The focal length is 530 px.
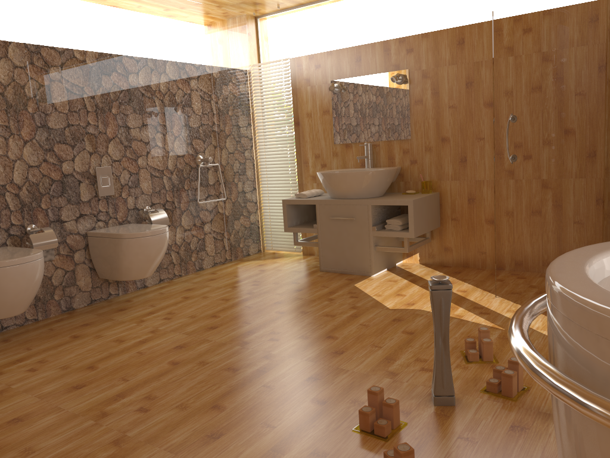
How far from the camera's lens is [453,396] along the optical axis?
194 centimetres

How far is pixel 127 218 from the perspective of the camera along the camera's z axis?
12.6 ft

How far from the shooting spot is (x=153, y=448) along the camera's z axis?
179cm

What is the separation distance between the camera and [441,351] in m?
1.94

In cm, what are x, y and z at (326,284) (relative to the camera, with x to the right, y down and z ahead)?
(16, 39, 378)

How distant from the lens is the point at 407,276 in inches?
152

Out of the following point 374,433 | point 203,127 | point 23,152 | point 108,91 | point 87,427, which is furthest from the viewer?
point 203,127

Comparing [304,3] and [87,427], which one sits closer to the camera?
[87,427]

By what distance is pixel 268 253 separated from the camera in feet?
16.6

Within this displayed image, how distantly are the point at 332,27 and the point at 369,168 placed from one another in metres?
1.29

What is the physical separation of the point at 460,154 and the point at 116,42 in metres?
2.59

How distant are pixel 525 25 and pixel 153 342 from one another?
2683 millimetres

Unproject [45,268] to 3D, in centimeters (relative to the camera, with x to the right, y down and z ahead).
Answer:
(-164, 25, 335)

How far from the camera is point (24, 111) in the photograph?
3.21 meters

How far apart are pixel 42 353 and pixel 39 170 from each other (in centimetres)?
118

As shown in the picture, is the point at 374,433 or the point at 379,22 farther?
the point at 379,22

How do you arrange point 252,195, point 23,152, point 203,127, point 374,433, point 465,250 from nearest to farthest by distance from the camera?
point 374,433 → point 23,152 → point 465,250 → point 203,127 → point 252,195

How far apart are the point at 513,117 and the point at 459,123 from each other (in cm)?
88

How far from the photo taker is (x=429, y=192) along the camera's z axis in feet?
13.0

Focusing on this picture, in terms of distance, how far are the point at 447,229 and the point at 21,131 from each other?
299cm

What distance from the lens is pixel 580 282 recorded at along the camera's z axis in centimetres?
98

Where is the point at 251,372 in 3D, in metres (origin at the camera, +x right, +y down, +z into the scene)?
(-0.24, 0.64, 2.36)

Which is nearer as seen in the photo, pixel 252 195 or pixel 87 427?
pixel 87 427
